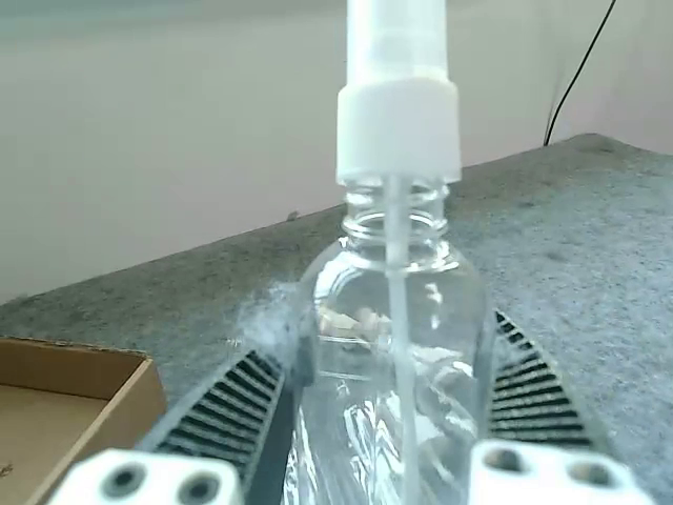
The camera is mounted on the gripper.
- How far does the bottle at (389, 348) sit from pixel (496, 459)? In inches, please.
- My estimate is 1.0 inches.
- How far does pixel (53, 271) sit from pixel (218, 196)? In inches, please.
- My estimate is 6.2 inches.
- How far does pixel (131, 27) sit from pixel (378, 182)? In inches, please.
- My estimate is 15.1 inches.
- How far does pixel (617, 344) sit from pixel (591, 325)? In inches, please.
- My estimate is 0.9 inches.
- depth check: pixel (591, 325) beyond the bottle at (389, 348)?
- yes
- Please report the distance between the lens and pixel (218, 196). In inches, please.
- Pixel (218, 196) sits about 18.2 inches away.
